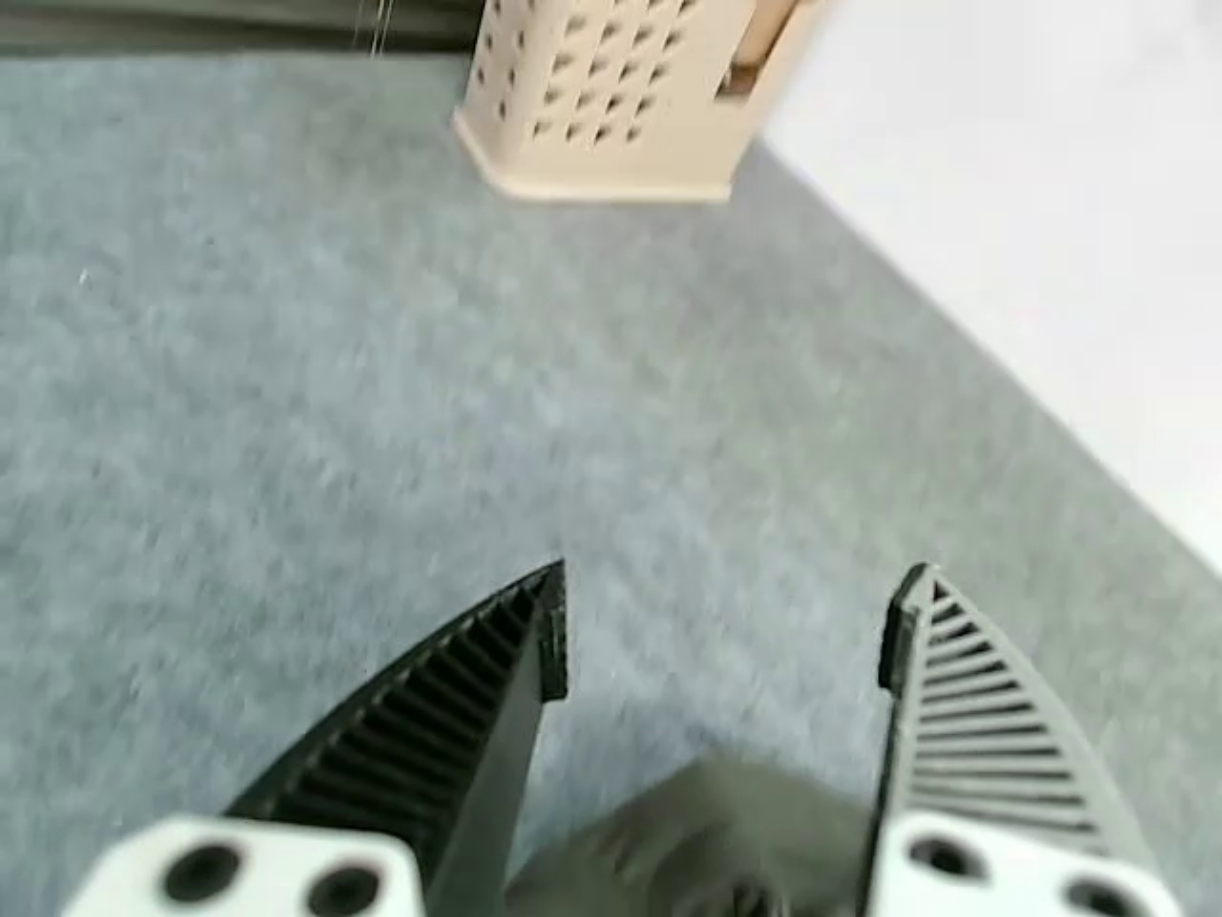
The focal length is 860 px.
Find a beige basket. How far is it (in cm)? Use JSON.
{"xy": [606, 96], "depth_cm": 37.5}
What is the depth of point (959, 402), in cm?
42.0
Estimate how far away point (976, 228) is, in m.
0.449
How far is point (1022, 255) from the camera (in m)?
0.437
